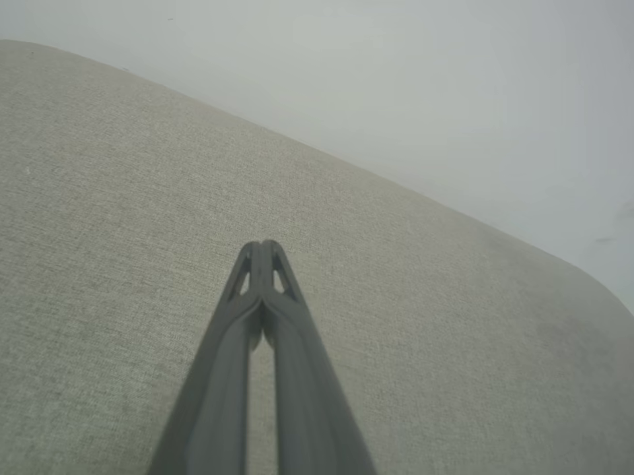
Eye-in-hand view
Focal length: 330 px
Operator: What's the distance from my viewpoint to the spot at 232,88? Give it in centimeters. Just the number.
Robot: 56.3
Operator: Please report the distance between the lens and the spot at 265,95. Give it in centimeters. Just the number.
Robot: 57.6
Operator: Can you tell how far the spot at 516,84 is from the camera? Give it in centimeters. Just the number.
Robot: 58.3
